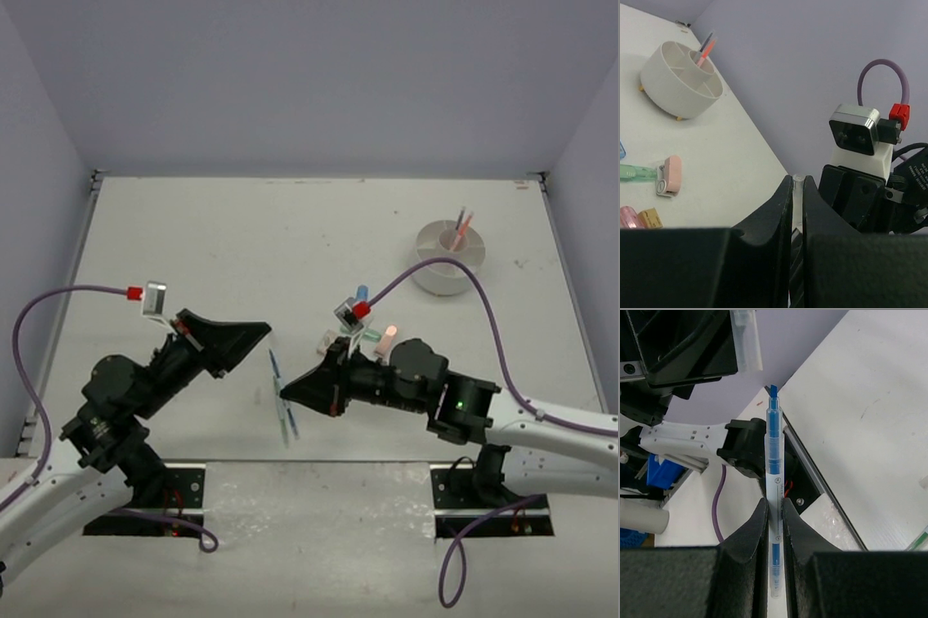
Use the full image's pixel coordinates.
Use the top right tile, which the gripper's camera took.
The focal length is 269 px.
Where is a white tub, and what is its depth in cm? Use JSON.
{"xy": [676, 87], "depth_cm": 49.9}
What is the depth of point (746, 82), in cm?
88.2
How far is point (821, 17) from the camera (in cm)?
78.3
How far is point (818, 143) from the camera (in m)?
0.842
